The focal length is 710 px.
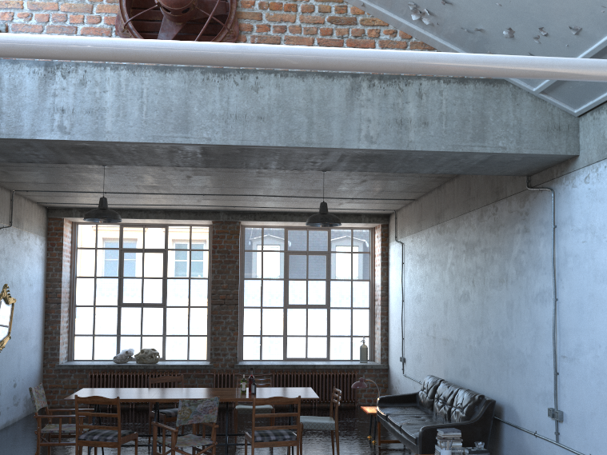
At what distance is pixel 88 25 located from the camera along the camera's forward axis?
618 cm

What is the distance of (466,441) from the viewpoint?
777 centimetres

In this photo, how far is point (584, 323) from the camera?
6158 millimetres

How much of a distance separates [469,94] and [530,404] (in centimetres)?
326

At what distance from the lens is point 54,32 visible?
20.2 feet

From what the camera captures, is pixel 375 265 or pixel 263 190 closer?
pixel 263 190

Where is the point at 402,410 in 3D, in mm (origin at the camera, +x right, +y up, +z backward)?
(1367, -2525, -9677)

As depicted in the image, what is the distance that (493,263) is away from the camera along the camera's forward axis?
8.43m

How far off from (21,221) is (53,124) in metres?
7.08

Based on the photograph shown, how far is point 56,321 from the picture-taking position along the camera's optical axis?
45.5ft

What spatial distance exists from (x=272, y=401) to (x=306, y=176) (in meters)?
3.47

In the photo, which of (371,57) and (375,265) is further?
(375,265)

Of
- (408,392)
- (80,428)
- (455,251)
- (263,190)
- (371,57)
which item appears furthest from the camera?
(408,392)

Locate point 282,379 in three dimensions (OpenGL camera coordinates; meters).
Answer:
(-0.42, -3.05, -14.14)

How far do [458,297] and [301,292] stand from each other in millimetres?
5800

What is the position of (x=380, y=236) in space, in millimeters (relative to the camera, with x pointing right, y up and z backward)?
(1592, -184, -14686)

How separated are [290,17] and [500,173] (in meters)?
2.65

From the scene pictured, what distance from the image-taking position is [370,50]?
2.95m

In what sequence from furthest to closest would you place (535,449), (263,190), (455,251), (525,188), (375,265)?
(375,265)
(263,190)
(455,251)
(525,188)
(535,449)

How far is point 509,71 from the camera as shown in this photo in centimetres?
299

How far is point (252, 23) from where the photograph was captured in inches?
249

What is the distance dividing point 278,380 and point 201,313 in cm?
221

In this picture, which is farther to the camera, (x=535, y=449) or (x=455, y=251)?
(x=455, y=251)
